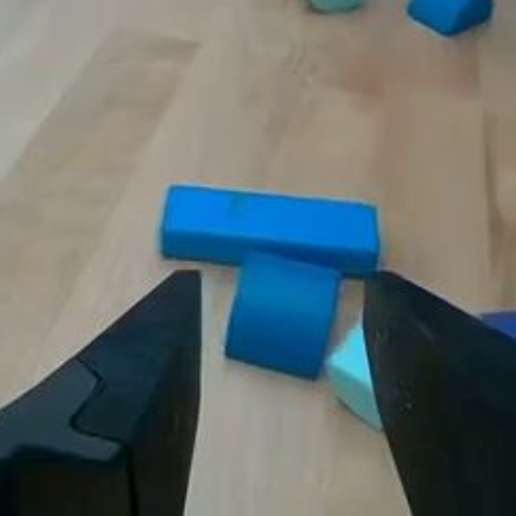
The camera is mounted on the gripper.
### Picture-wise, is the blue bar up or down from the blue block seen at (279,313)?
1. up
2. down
1

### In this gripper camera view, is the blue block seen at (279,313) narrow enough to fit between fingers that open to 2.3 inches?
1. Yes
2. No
1

